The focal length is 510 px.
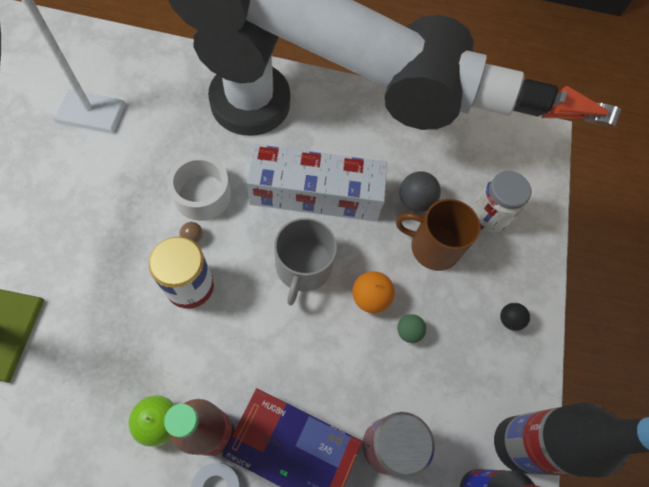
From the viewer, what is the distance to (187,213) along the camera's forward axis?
0.805 m

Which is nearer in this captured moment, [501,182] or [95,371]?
[95,371]

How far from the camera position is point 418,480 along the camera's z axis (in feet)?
2.264

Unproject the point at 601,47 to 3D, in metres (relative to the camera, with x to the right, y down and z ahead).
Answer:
(1.031, -0.732, 1.912)

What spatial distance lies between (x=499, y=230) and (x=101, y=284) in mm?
639

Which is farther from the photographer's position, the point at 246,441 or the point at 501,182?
the point at 501,182

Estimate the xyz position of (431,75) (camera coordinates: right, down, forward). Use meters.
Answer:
(0.143, -0.224, 0.683)

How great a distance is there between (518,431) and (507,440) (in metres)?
0.034

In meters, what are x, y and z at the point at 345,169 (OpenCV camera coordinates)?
(0.033, -0.115, 0.793)

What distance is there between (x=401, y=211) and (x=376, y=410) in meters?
0.325

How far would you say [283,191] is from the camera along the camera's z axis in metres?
0.783

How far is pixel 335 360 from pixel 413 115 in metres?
0.380

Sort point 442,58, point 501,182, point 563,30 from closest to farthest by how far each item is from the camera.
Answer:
point 442,58
point 501,182
point 563,30

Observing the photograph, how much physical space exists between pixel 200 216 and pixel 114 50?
399mm

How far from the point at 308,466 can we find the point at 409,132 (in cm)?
58.5

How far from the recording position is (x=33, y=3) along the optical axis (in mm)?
673

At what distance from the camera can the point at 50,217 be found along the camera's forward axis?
807 millimetres

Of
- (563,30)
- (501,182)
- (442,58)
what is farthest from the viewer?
(563,30)

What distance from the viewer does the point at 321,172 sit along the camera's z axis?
789 millimetres

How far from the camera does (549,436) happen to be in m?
0.564

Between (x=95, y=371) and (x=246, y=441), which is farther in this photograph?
(x=95, y=371)

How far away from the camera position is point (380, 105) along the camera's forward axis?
0.938 metres

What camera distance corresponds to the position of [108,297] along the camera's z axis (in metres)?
0.762
